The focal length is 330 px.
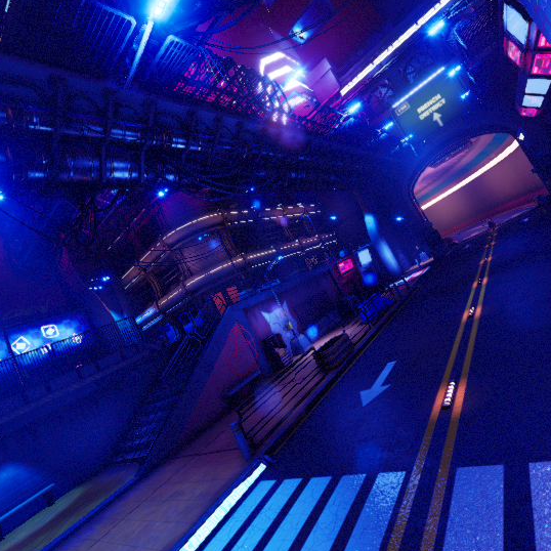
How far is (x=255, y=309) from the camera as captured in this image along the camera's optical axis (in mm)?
21024

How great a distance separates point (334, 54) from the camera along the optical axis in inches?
1980

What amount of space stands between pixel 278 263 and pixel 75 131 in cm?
2532

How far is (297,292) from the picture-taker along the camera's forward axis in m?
25.0

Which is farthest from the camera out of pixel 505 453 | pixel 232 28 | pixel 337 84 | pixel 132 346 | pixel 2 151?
pixel 232 28

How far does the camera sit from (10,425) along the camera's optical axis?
15.6m

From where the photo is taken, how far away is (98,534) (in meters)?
9.83

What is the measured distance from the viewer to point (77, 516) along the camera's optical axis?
1198cm

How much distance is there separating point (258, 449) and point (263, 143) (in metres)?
14.2

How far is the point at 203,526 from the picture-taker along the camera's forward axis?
292 inches

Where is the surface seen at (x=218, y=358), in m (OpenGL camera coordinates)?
(-2.94, -4.27, -17.30)

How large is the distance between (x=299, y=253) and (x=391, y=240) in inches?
472

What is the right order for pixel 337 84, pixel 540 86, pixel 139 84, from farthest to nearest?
pixel 337 84, pixel 540 86, pixel 139 84

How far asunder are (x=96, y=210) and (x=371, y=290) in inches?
1010

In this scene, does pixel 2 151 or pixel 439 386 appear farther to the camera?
pixel 2 151

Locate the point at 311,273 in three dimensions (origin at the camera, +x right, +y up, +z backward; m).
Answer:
(3.01, 0.21, -26.93)

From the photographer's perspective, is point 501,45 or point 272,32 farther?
point 272,32

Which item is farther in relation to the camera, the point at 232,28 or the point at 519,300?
the point at 232,28

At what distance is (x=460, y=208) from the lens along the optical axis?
65751 mm

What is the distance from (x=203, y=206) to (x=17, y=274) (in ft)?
49.0

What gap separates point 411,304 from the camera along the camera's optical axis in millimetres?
19847

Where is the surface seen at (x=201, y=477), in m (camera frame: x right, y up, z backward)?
(-2.17, -5.90, -9.99)

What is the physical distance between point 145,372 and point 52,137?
592 inches
